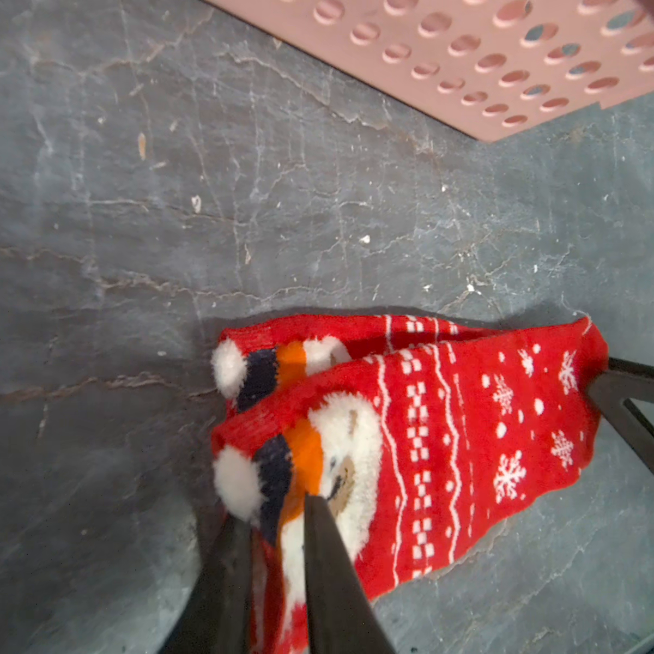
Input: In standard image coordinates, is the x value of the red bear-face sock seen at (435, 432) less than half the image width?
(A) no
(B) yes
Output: (A)
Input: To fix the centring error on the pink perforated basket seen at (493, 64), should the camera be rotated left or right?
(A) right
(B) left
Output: (A)
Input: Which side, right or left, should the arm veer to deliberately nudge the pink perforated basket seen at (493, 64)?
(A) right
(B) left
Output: (A)
